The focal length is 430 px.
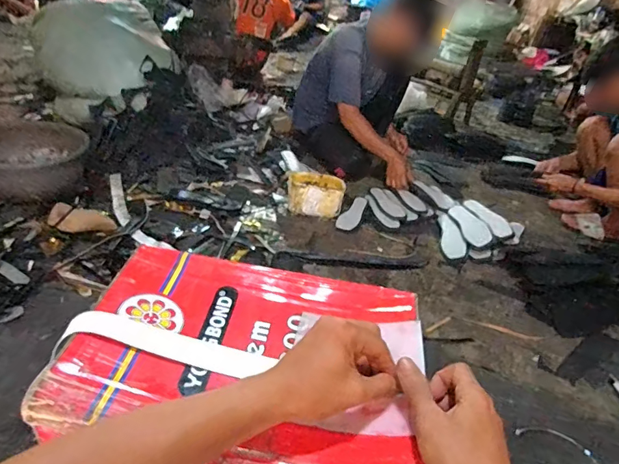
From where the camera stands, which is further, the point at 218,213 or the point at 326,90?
the point at 326,90

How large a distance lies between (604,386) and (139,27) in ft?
6.68

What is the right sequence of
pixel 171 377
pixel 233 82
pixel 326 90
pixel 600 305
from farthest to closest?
pixel 233 82 → pixel 326 90 → pixel 600 305 → pixel 171 377

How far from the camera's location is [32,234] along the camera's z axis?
124.7 centimetres

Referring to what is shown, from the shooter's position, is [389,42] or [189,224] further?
[389,42]

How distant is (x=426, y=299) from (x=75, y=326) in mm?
1061

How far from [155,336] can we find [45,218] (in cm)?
104.6

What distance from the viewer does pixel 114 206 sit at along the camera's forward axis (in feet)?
4.60

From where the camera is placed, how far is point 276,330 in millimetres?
485

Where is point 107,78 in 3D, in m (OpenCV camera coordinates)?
(-0.813, -0.619, 1.750)

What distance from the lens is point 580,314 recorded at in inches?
51.34

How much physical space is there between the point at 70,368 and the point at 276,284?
232mm

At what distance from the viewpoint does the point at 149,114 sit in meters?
1.79

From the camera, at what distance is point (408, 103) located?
8.609ft

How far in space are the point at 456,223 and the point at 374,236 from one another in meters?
0.32

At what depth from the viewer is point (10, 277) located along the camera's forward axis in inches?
42.45

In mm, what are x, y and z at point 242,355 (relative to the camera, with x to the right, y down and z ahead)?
(-70, 129, 456)

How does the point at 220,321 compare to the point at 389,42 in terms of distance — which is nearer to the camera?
the point at 220,321

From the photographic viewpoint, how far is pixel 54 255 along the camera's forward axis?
47.85 inches

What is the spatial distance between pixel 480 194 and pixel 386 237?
59.4cm

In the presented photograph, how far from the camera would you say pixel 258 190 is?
1.65 metres

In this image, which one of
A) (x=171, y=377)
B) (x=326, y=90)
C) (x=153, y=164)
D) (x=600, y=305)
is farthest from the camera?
(x=326, y=90)

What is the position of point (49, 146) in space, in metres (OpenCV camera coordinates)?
(-0.963, -0.316, 1.605)
